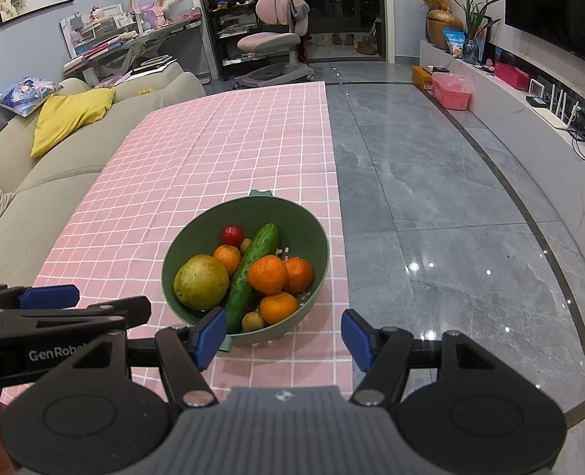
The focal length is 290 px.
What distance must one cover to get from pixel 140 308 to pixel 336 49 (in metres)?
3.660

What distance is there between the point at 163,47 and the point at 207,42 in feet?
1.378

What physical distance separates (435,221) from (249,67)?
7.347 feet

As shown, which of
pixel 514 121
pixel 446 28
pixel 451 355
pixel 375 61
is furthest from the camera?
pixel 375 61

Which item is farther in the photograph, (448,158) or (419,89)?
(419,89)

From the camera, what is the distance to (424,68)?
184.1cm

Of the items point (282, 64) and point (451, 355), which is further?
point (282, 64)

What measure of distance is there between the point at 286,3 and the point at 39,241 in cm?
204.3

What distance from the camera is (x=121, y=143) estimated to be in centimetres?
82.2

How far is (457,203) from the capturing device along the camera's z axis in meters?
1.002

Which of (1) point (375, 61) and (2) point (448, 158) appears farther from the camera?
(1) point (375, 61)

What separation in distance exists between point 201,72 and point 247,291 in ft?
9.212

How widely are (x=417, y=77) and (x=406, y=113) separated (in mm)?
658

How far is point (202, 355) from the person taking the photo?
0.091 m

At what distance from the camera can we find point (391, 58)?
2.338m

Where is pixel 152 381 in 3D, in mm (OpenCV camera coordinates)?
(-175, 179, 302)

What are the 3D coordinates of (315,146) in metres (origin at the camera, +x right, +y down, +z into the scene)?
(0.051, -0.196, 0.607)

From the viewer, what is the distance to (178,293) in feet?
0.990

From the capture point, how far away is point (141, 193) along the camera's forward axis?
57.8cm

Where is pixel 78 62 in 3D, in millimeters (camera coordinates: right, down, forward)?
(-1380, -1162, 1244)

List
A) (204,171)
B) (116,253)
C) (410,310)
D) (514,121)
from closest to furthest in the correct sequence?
(116,253), (204,171), (410,310), (514,121)

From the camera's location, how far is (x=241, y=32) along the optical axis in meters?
2.098

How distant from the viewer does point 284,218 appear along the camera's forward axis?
0.385 m
